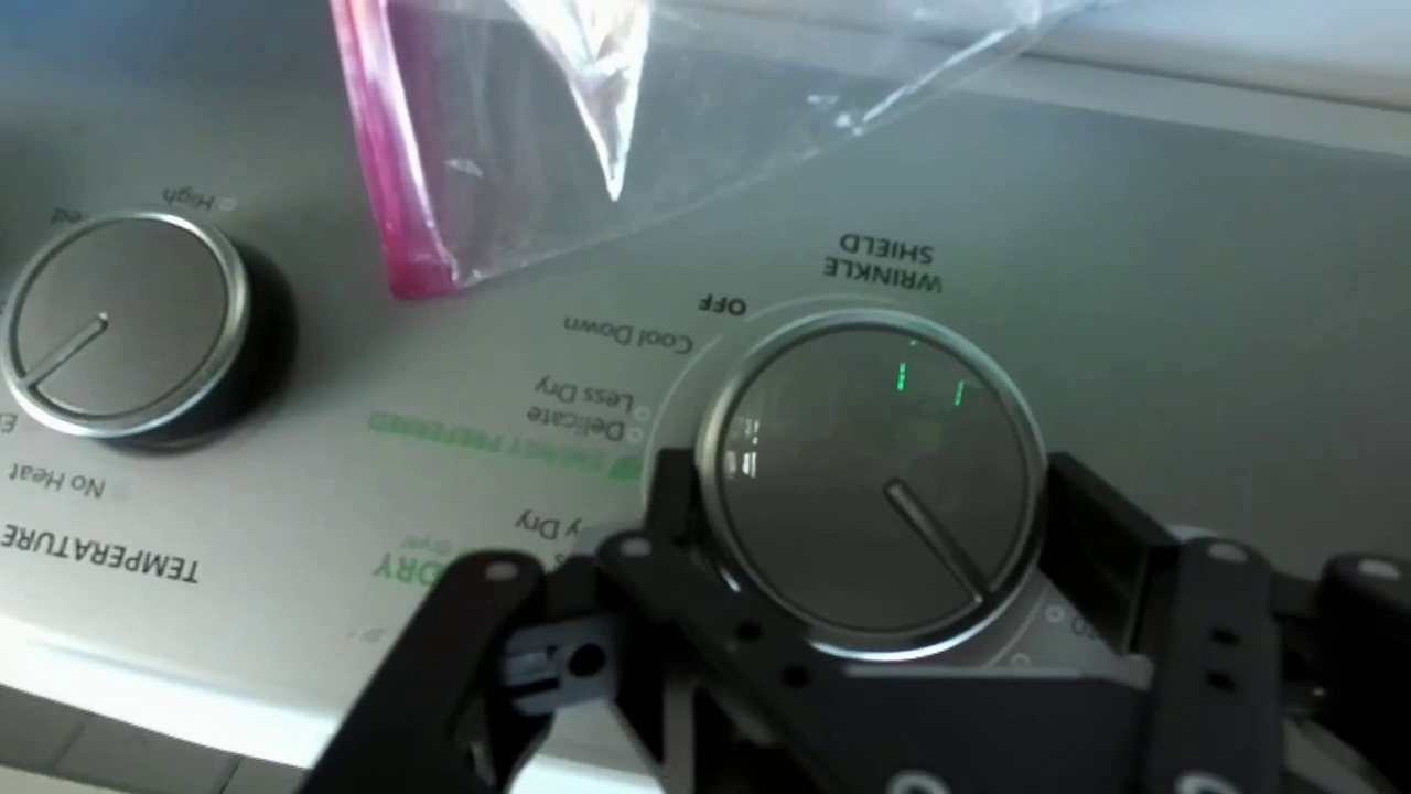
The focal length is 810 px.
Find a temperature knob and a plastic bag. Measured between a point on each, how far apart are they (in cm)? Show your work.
Temperature knob: pixel (149, 323), depth ~ 16.2 cm
Plastic bag: pixel (560, 117), depth ~ 17.5 cm
Offset across the image ~ 9.2 cm
Depth offset = 17.5 - 16.2 = 1.3 cm
Straight-line distance = sqrt(offset across the image**2 + depth offset**2) = sqrt(9.2**2 + 1.3**2) = 9.3 cm
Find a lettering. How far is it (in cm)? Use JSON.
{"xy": [105, 555], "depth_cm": 16.8}
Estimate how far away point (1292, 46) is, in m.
0.198
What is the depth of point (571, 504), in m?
0.168
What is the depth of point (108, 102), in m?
0.198
